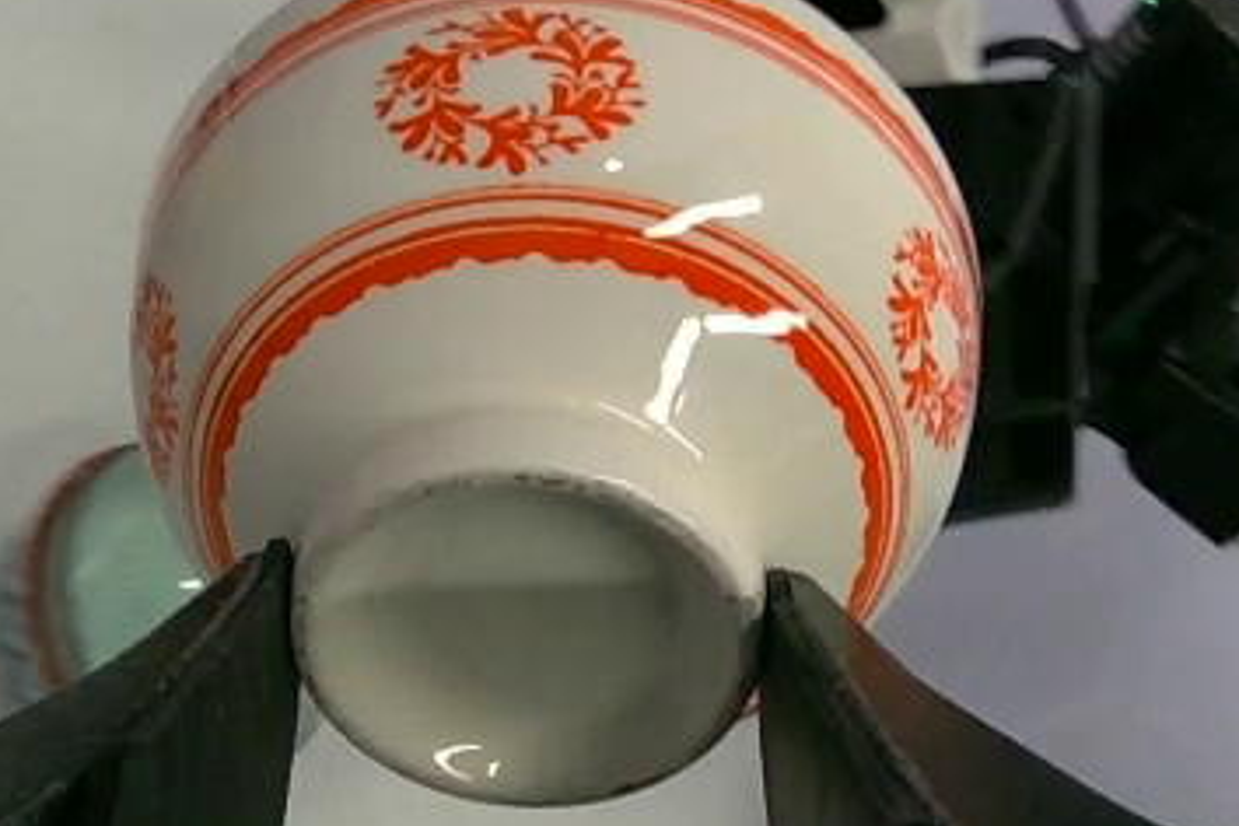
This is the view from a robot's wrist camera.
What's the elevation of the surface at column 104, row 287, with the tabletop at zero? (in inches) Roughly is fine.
0 inches
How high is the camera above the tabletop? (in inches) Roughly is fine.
16 inches
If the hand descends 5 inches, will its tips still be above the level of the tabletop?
Yes
